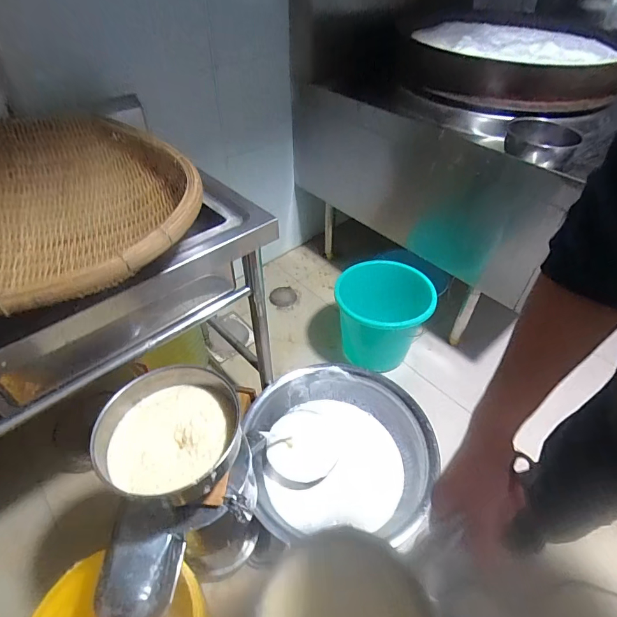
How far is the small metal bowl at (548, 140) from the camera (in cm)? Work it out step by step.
Endpoints: (507, 124), (578, 148)
Real span ≈ 20.0 cm
Span in the image = √((578 − 507)² + (148 − 124)²) = 75 px
Focal length ≈ 400 px
Depth = focal length × real span / span in the image = 400 × 20.0 / 75 = 106.7 cm
